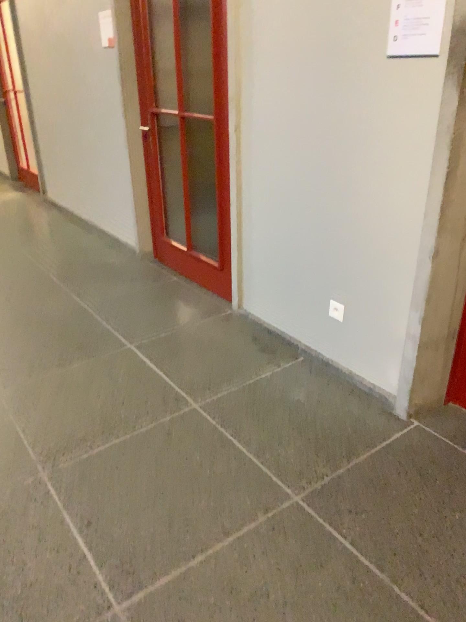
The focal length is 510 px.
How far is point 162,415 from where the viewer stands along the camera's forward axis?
229 cm

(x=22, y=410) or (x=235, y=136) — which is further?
(x=235, y=136)

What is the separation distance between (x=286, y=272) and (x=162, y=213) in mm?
1529

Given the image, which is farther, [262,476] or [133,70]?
[133,70]

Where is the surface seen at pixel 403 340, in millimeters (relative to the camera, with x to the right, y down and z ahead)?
(699, 147, 2100)

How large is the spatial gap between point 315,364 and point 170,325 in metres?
0.92

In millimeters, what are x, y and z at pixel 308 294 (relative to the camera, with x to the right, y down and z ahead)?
(381, -51, 2568)

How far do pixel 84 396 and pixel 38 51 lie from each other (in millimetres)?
3804

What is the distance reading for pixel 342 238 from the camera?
2.27m

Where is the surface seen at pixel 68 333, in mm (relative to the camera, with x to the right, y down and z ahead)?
(-953, 166, 2986)

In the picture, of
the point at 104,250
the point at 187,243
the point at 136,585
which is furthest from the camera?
the point at 104,250

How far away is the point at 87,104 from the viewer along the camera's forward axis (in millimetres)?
4211

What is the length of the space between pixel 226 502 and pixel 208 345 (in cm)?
112

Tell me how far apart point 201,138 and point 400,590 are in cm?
325

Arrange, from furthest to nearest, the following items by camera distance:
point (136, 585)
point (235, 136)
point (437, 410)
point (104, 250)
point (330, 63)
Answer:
point (104, 250)
point (235, 136)
point (437, 410)
point (330, 63)
point (136, 585)

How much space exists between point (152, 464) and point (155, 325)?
3.80 feet

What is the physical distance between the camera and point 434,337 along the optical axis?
6.74ft

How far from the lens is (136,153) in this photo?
3666mm

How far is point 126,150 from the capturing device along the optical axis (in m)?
3.76

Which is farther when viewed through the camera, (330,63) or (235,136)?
(235,136)

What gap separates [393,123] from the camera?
74.9 inches

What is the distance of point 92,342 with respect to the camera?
2.88 metres

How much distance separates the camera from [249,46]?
242cm
